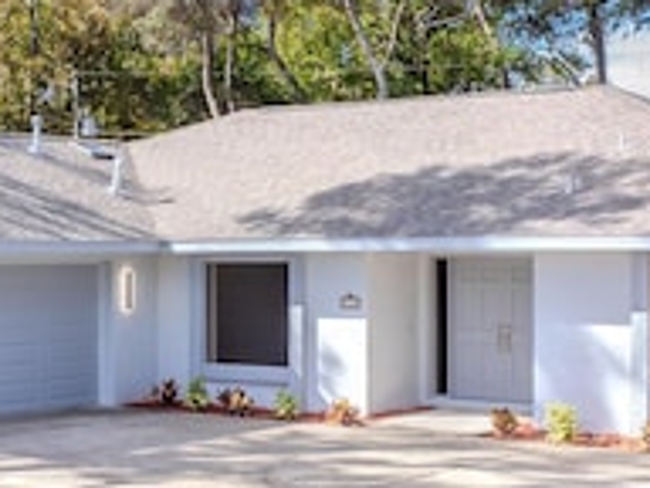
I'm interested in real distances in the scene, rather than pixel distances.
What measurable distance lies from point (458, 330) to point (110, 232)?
4699mm

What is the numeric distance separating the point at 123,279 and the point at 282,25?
22.2 metres

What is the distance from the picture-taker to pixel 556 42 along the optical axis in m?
35.7

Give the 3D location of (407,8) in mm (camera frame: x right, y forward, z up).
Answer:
(2131, 35403, 6199)

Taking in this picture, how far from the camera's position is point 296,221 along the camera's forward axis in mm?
16827

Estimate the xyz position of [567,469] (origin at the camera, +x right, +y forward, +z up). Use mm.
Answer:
(2258, 12774, -2123)

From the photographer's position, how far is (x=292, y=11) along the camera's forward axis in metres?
36.0

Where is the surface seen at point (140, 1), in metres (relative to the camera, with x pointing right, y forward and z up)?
(-4.66, 33.16, 6.08)

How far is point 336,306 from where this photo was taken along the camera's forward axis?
16.5 metres

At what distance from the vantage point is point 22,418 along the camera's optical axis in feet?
52.7

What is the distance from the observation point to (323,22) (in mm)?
37503

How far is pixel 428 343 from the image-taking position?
17308 millimetres

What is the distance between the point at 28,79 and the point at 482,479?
81.9ft

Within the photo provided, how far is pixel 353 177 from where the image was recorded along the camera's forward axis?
18180 millimetres

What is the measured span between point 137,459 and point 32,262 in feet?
15.6

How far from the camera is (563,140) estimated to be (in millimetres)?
17628

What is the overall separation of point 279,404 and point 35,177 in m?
5.41
